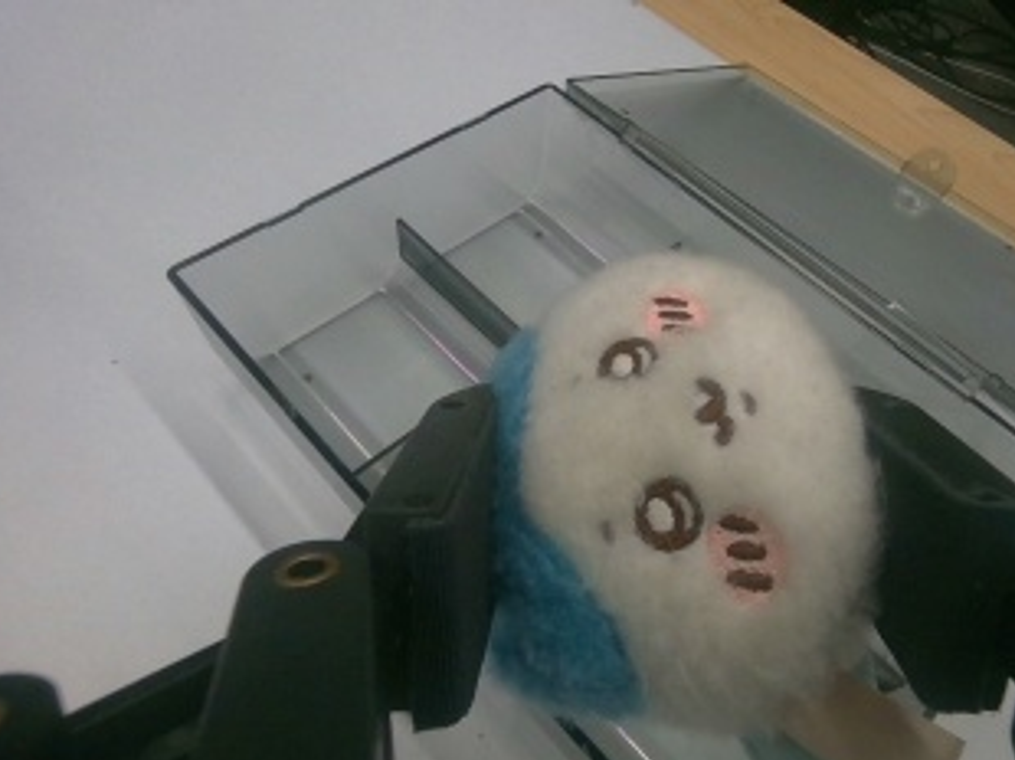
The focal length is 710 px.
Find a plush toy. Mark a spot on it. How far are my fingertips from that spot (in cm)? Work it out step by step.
Where the fingertips would meet: at (644, 434), depth: about 11.2 cm
Plush toy: at (689, 515), depth: about 7.2 cm
Ahead = object depth - fingertip depth = 7.2 - 11.2 = -4.0 cm
Right of the fingertips: about 0.1 cm
Down from the fingertips: about 0.6 cm
Distance = sqrt(ahead^2 + right^2 + down^2) = sqrt((-4.0)^2 + 0.1^2 + 0.6^2) = 4.0 cm
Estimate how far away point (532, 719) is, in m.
0.163
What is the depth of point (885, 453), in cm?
8.1
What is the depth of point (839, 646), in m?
0.075
